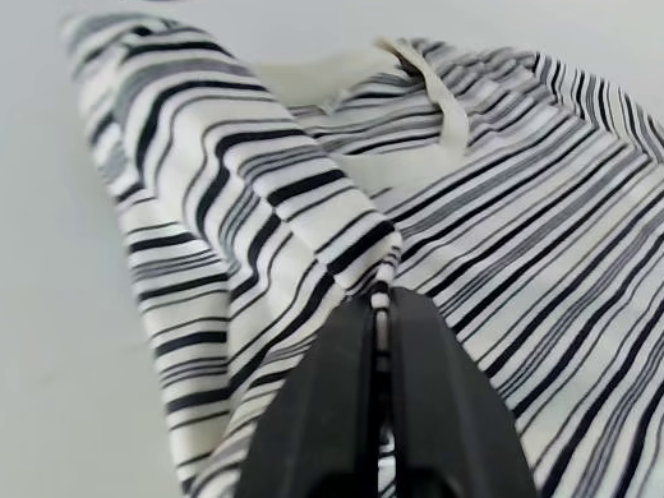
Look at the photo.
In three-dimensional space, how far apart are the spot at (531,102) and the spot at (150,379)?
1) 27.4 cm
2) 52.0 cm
1
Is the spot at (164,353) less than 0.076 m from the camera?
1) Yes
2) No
2
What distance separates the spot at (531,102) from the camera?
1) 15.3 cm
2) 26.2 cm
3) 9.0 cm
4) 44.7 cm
2
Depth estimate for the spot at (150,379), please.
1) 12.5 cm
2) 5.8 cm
1
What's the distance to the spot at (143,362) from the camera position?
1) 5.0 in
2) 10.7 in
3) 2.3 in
1
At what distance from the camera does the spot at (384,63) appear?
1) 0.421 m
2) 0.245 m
2
